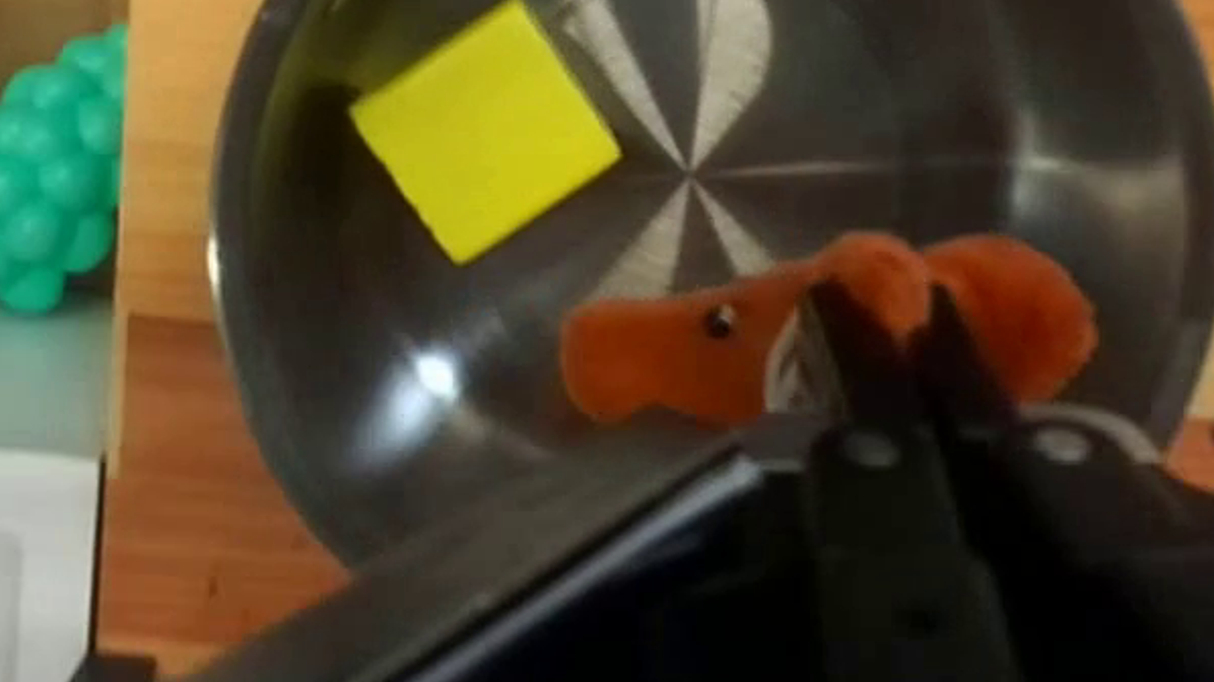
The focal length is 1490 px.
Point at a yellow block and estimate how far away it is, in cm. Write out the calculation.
Position in the image: (478, 126)
Edge pixels: (399, 189), (568, 77)
Span in the image = √((568 − 399)² + (189 − 77)²) = 203 px
True span ≈ 3.0 cm
Distance from the camera = focal length × true span ÷ span in the image = 1490 × 3.0 ÷ 203 = 22.0 cm
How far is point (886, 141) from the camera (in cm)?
23.3
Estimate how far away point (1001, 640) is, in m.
0.096
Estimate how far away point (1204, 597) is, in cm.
10.2
